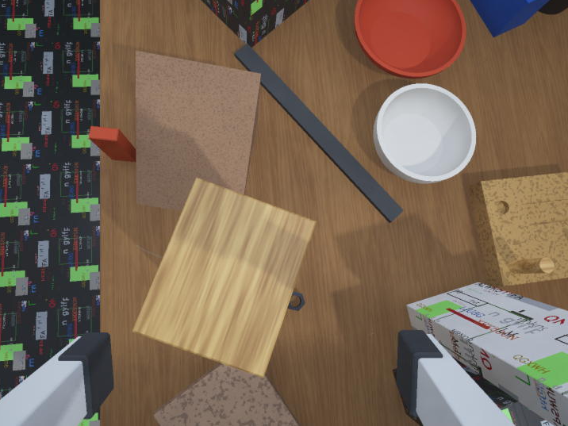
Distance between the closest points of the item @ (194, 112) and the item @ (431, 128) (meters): 0.113
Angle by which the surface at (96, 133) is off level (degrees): 1
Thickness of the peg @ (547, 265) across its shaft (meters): 0.013
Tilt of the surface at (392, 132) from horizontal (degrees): 0
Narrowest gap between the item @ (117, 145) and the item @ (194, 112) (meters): 0.008
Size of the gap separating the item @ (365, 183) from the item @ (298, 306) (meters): 0.112
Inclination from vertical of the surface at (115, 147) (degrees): 0
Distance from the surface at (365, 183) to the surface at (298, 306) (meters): 0.137
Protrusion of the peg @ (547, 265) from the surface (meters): 0.040
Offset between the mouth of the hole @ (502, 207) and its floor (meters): 0.005
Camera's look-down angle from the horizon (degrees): 79
